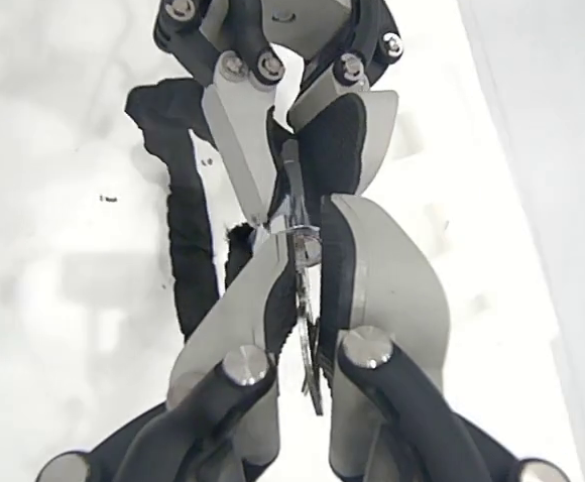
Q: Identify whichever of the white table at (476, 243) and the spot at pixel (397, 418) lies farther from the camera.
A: the white table at (476, 243)
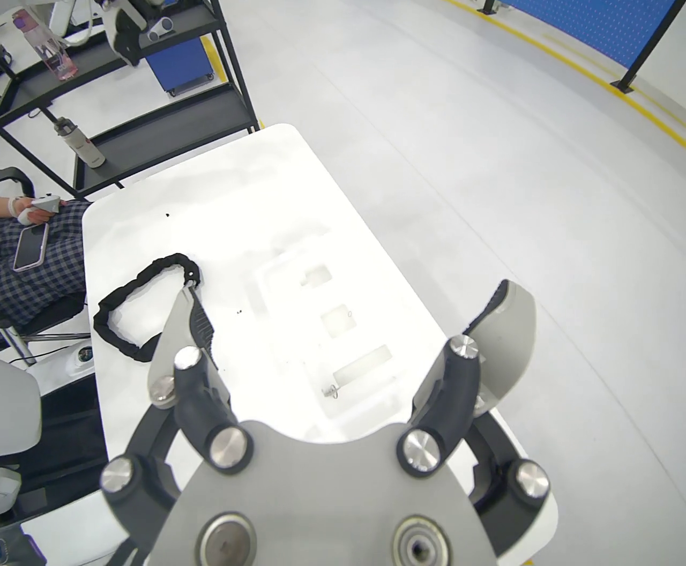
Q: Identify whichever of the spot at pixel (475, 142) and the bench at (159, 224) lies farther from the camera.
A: the spot at pixel (475, 142)
